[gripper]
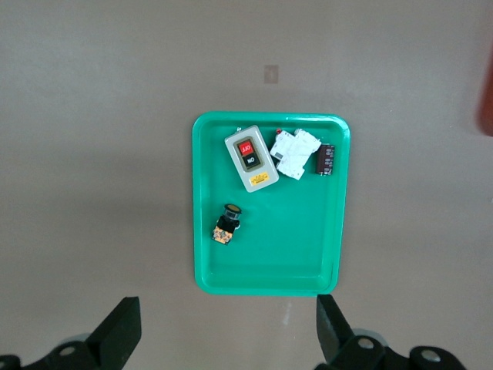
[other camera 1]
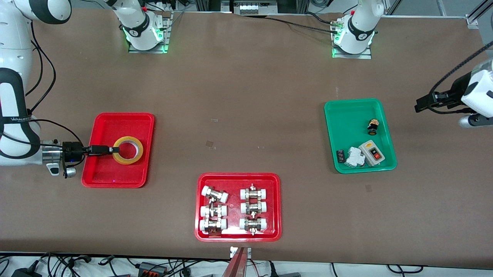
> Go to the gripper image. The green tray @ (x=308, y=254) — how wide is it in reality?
about 26.4 centimeters
